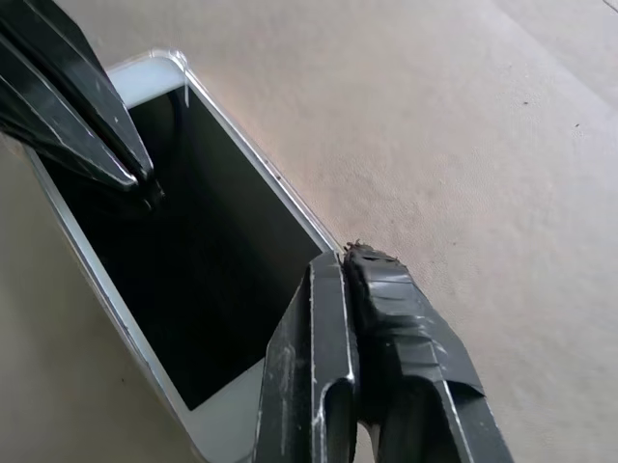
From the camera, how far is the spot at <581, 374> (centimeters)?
10.8 centimeters.
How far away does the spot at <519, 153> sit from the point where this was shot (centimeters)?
14.5 centimeters.
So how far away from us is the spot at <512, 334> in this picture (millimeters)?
114 millimeters.
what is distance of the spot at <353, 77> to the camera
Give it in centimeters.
15.7 centimeters.
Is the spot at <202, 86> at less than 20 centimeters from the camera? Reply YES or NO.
YES.
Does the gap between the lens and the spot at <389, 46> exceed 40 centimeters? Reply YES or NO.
NO.
